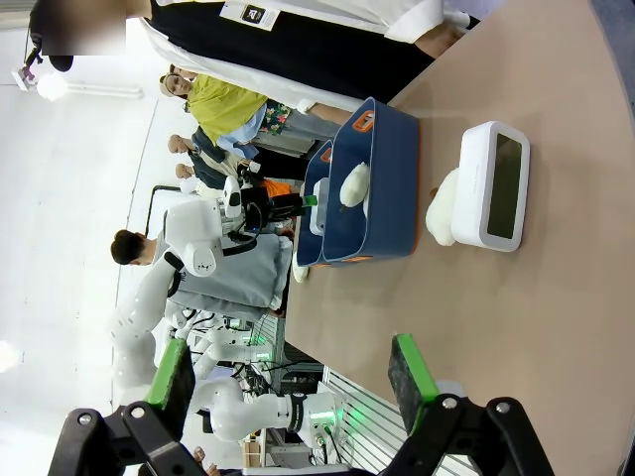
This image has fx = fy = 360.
(1) What's the range from the camera to the clock at (495, 185) (metres)?
Solution: 0.342 m.
(2) What's the range from the camera to point (221, 163) (metres)?
Solution: 2.971 m.
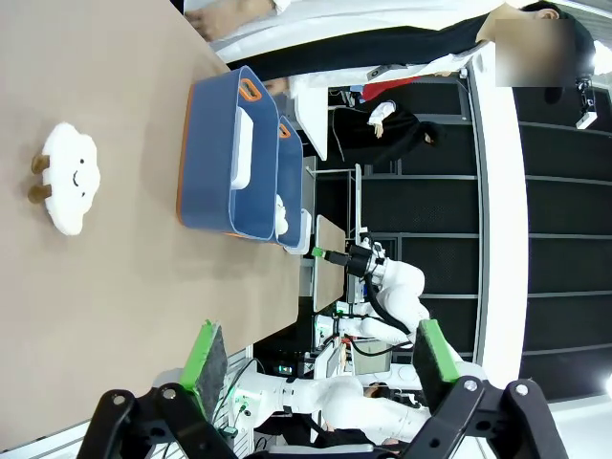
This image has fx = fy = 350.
(3) What's the range from the camera to point (554, 130) (metres)?
Solution: 3.442 m.
(4) What's the range from the camera to the basket at (206, 142) (metres)?
Solution: 0.500 m.
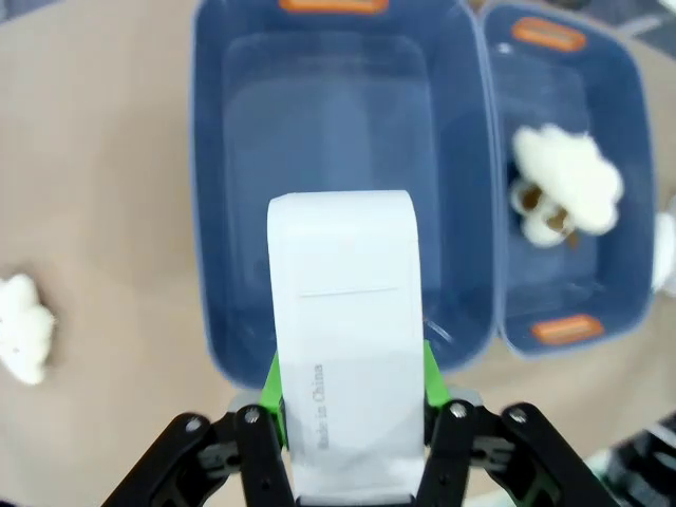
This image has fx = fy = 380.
(5) What's the range from the camera to point (96, 349) (metres)?
Solution: 0.303 m.
(6) What's the range from the camera to the basket floor at (329, 138) (metres)?
Solution: 0.308 m.
